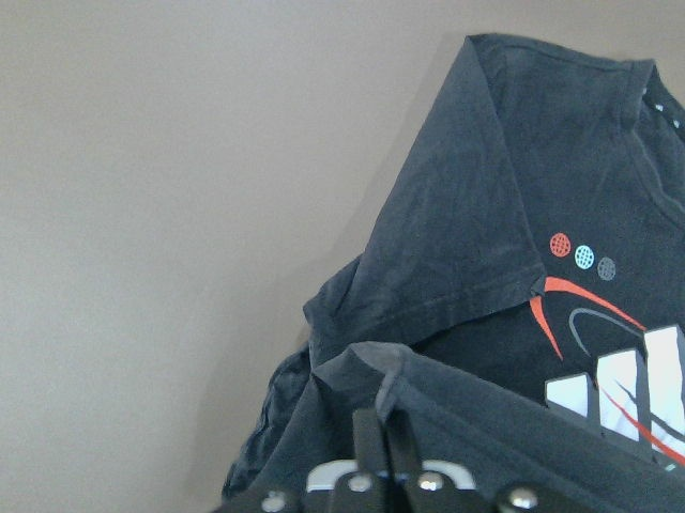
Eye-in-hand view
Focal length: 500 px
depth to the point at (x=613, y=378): 315 mm
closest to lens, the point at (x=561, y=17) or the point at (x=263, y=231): The point at (x=263, y=231)
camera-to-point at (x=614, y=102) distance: 366 mm
